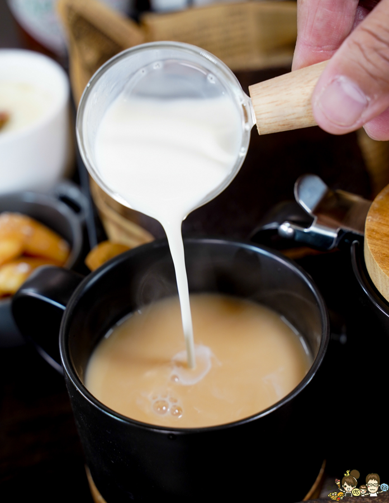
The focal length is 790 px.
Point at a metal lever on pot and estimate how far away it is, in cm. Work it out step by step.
Location: (326, 214)
Edges: (284, 221), (365, 219)
Apparent span = √((365 - 284)² + (221 - 219)²) = 81 px
Actual span ≈ 2.7 cm
Depth = focal length · actual span / apparent span = 790 · 2.7 / 81 = 26.3 cm
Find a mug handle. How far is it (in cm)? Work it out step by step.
Location: (44, 309)
Edges: (39, 354), (50, 265)
Apparent span = √((50 - 39)² + (354 - 265)²) = 90 px
Actual span ≈ 3.0 cm
Depth = focal length · actual span / apparent span = 790 · 3.0 / 90 = 26.3 cm
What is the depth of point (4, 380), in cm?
32.8
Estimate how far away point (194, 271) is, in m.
0.30
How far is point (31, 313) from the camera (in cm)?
27.5
